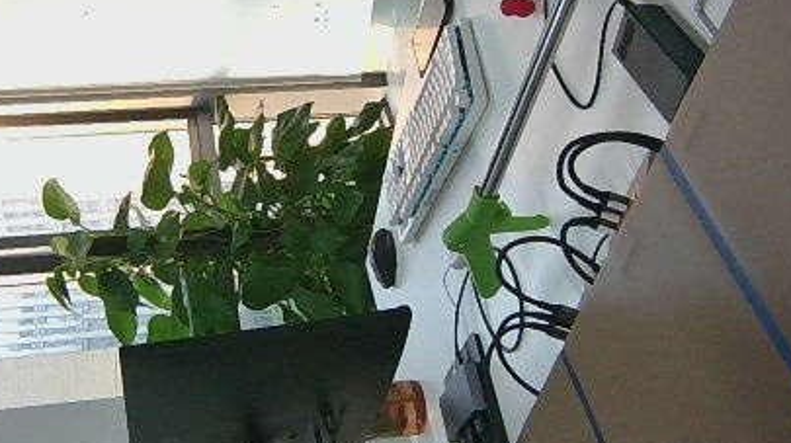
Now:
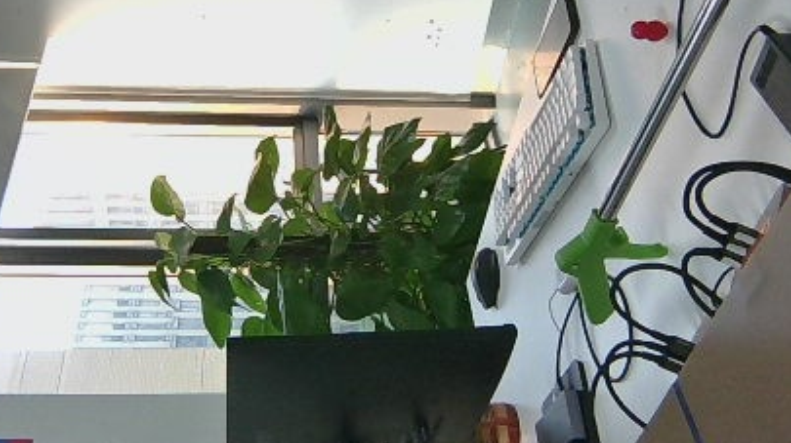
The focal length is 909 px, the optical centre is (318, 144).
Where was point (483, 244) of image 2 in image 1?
[378, 225]
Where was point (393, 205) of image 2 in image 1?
[292, 191]
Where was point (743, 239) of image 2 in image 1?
[615, 206]
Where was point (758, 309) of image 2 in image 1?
[633, 276]
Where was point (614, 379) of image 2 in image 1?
[507, 350]
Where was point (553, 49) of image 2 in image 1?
[431, 29]
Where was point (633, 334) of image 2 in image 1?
[523, 306]
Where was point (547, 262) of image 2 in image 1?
[439, 239]
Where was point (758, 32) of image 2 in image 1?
[617, 4]
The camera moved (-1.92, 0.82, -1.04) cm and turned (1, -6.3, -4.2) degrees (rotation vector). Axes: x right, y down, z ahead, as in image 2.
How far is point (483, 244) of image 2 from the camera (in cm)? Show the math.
Same point in image 1: (378, 225)
Lens distortion: small
With the camera's turn undone = (378, 225) rotated by (-1, 6.3, 4.2) degrees = (473, 250)
Disparity in x = 473 − 483 = -10 px
Pixels from centre = 473 − 318 = 155 px
Depth = (focal length × move right − pixels from centre × move ahead) / disparity = (909 × (-1.92) − 155 × (-1.04)) / (-10) = (-1745.28 − (-161.2)) / (-10) = -1584.08 / (-10) = 158.4 cm
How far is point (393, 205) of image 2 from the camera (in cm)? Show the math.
Same point in image 1: (292, 191)
Lens distortion: small
With the camera's turn undone = (292, 191) rotated by (-1, 6.3, 4.2) degrees = (388, 209)
Disparity in x = 388 − 393 = -5 px, too small to triangulate
Depth ≈ 306.3 cm
